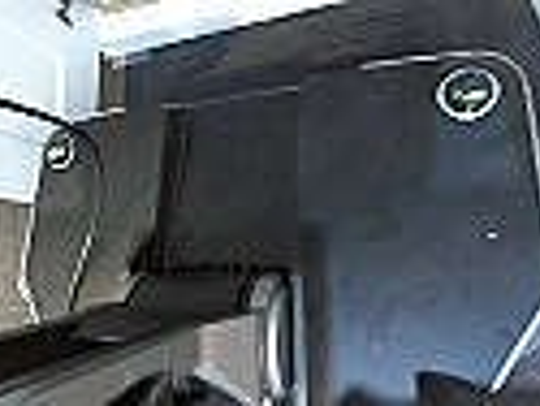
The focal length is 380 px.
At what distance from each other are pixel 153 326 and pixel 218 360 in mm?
55

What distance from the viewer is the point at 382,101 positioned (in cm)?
44.1

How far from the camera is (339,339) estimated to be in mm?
398

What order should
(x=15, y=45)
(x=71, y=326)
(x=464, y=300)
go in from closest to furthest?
(x=71, y=326), (x=464, y=300), (x=15, y=45)

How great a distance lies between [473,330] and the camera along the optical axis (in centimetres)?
37.0

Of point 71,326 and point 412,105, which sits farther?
point 412,105

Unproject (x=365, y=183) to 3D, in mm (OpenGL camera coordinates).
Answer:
(104, 21, -427)

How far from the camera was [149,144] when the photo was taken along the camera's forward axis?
526 mm

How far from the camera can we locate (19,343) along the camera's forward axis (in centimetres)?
23.5

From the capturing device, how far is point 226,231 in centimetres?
48.9

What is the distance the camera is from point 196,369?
25.4 cm

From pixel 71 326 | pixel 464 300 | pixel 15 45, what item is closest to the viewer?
pixel 71 326

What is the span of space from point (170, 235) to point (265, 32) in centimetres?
50.1

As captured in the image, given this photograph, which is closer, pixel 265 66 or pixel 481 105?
pixel 481 105

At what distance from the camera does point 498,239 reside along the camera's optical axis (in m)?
0.380

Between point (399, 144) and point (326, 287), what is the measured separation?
174 mm

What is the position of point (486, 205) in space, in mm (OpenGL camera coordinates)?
(211, -2, -389)

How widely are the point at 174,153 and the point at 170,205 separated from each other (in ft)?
0.254

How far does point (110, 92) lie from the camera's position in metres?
0.850

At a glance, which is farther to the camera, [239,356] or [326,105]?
[326,105]

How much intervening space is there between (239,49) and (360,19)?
24.5 centimetres

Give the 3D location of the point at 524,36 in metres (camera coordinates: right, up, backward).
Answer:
(0.414, 0.272, -0.655)

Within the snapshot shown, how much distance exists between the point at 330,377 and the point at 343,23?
0.633 metres
